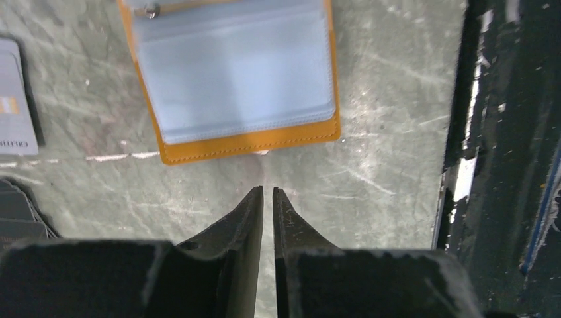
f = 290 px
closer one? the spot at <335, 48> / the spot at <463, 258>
The spot at <335, 48>.
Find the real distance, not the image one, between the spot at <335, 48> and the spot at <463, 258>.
Around 6.9 inches.
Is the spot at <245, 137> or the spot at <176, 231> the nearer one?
The spot at <245, 137>.
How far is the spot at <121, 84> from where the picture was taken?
Around 6.1 inches.
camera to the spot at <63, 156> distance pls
Around 6.6 inches.
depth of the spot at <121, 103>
Around 6.2 inches.
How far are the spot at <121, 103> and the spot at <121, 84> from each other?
Around 0.4 inches.
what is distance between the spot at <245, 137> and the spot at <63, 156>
Around 4.3 inches.
